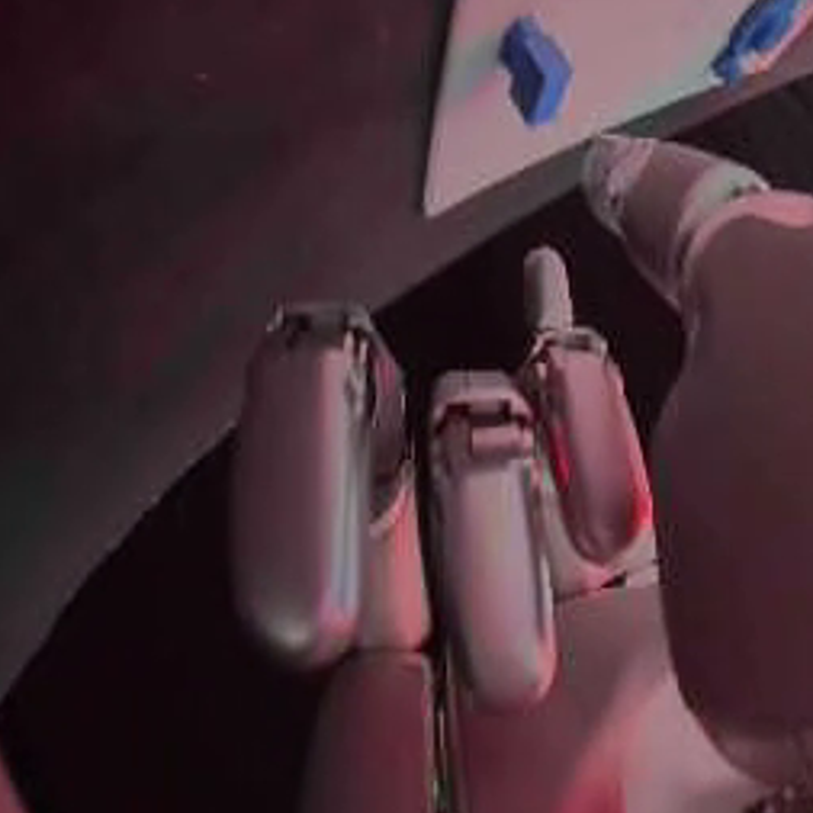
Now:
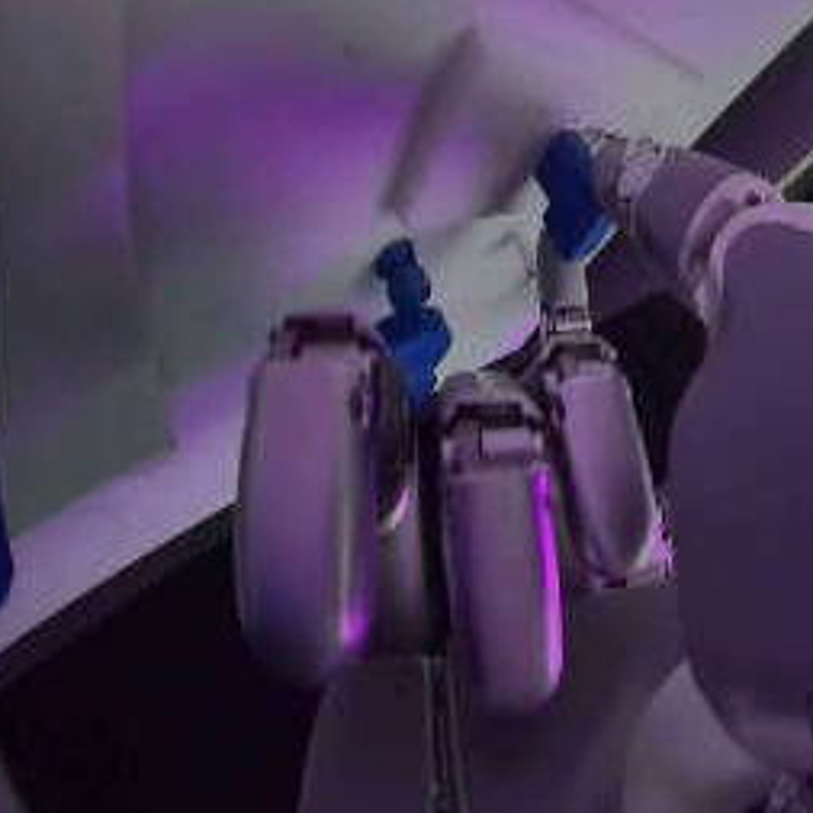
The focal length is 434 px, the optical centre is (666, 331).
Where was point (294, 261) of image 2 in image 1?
out of view
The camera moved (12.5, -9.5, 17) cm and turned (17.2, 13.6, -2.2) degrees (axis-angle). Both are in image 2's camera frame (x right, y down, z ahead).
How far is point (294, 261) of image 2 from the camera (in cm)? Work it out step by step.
Same point in image 1: out of view, so can't triangulate
Estimated depth ~ 9.1 cm
